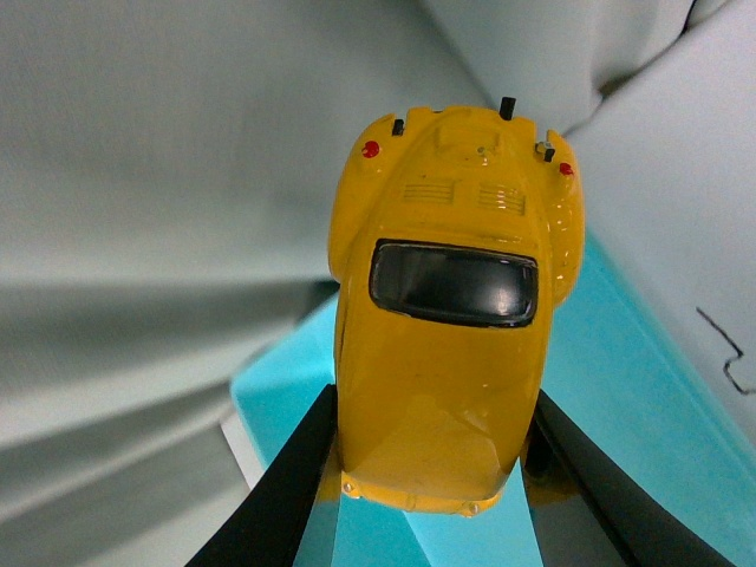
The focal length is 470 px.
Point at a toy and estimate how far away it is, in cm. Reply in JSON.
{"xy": [455, 306], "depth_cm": 7.4}
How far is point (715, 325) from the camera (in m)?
0.270
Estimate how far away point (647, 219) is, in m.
0.287
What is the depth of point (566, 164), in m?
0.080
